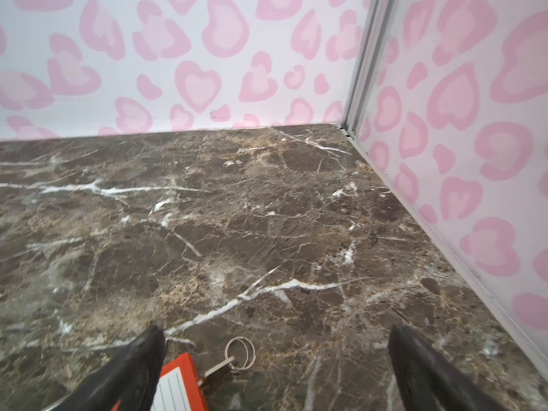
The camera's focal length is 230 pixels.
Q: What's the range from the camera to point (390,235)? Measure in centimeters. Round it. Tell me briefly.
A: Maybe 26 centimetres.
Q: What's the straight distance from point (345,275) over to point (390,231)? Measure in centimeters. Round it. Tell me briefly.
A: The distance is about 8 centimetres.
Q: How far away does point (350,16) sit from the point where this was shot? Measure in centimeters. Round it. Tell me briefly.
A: Looks like 37 centimetres.
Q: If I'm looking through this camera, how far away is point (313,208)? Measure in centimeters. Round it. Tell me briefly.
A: Close to 28 centimetres.
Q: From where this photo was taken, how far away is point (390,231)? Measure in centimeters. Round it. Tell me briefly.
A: About 26 centimetres.
